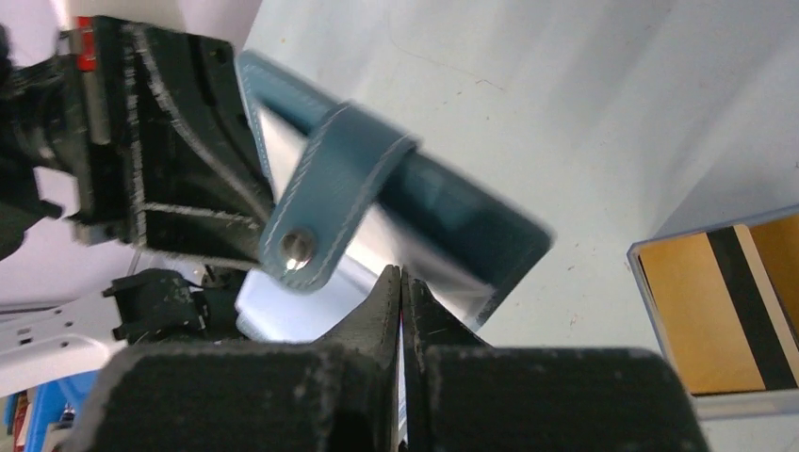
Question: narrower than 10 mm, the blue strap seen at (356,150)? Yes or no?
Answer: no

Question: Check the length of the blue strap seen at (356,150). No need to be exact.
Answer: Around 49 mm, longest side.

